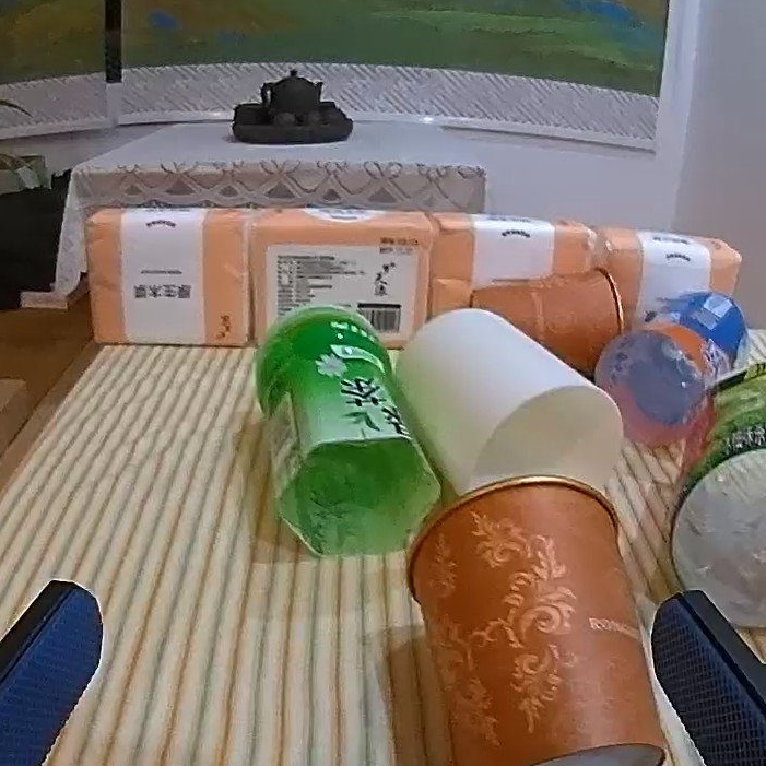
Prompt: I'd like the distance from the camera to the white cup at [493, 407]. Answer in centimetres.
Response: 25.3 centimeters

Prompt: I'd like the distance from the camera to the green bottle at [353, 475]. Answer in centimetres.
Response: 24.6 centimeters

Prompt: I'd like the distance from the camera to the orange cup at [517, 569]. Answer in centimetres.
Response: 17.6 centimeters

